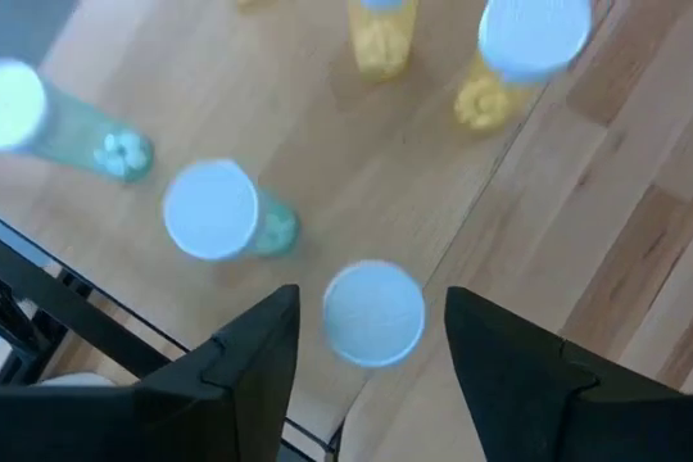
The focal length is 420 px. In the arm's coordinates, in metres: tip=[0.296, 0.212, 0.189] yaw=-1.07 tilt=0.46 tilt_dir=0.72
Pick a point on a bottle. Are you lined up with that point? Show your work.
Bottle: at (379, 36)
Going straight down, the gripper lands at: (384, 295)
Offset right in the image: about 0.001 m
Offset up in the image: about 0.091 m
Image right, in the arm's axes = (cos(yaw), sin(yaw)) = (cos(-1.07), sin(-1.07)) = (0.480, -0.877)
Image up, in the arm's axes = (-sin(yaw), cos(yaw)) = (0.877, 0.480)
Move = offset right * image right + offset up * image up = 0.001 * (0.480, -0.877) + 0.091 * (0.877, 0.480) = (0.080, 0.043) m
New position = tip + move = (0.296, 0.212) + (0.080, 0.043) = (0.376, 0.255) m
Distance to move = sqrt(0.080^2 + 0.043^2) = 0.091 m
Lined up (within 0.02 m)? 0.091 >= 0.02, so no
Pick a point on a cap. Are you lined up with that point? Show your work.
Cap: at (209, 199)
Going straight down, the gripper lands at: (384, 295)
Offset right in the image: about -0.045 m
Offset up in the image: about 0.029 m
Image right, in the arm's axes = (cos(yaw), sin(yaw)) = (cos(-1.07), sin(-1.07)) = (0.480, -0.877)
Image up, in the arm's axes = (-sin(yaw), cos(yaw)) = (0.877, 0.480)
Move = offset right * image right + offset up * image up = -0.045 * (0.480, -0.877) + 0.029 * (0.877, 0.480) = (0.004, 0.053) m
New position = tip + move = (0.296, 0.212) + (0.004, 0.053) = (0.300, 0.265) m
Distance to move = sqrt(0.004^2 + 0.053^2) = 0.053 m
Lined up (within 0.02 m)? 0.053 >= 0.02, so no
